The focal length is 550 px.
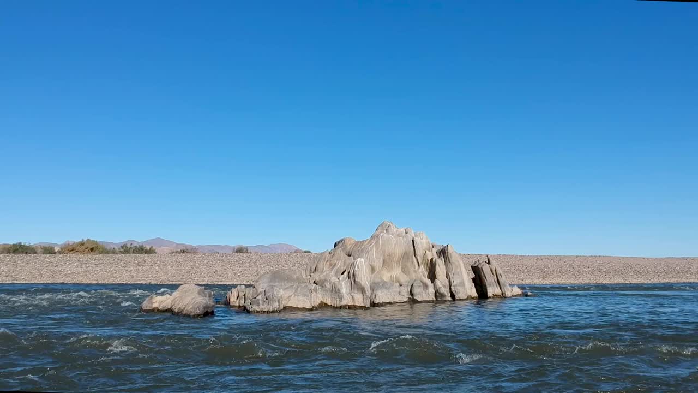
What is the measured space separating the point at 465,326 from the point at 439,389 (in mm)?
9374

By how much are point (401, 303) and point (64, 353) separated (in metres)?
18.7

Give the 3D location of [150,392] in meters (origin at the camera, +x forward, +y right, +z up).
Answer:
(11.59, -4.15, -4.08)

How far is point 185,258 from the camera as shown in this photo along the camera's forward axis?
2224 inches

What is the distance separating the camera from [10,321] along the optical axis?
2200 cm

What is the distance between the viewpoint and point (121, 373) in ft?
43.5

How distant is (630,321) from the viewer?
2262cm

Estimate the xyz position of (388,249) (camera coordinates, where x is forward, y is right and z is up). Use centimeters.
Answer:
(3189, 227, -302)

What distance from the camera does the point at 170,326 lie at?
20.9 m

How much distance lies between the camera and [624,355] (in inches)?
605

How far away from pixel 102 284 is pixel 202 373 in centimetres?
3359

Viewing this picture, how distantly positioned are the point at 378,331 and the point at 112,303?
1657cm

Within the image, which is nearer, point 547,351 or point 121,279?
point 547,351

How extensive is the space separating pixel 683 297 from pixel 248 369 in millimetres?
31623

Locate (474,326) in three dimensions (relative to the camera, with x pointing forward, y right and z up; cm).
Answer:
(2083, 470, -488)

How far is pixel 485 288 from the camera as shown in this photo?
35.3 m

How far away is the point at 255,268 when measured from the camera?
5256 centimetres

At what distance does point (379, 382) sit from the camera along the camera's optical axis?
12.4 meters

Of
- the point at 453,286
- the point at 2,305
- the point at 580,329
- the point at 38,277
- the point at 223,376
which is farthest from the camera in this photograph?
the point at 38,277

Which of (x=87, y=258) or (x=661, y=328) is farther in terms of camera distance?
(x=87, y=258)

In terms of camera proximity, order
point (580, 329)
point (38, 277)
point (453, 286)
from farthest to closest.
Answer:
point (38, 277) → point (453, 286) → point (580, 329)

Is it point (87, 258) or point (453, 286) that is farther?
point (87, 258)

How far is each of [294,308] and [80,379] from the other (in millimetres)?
15124
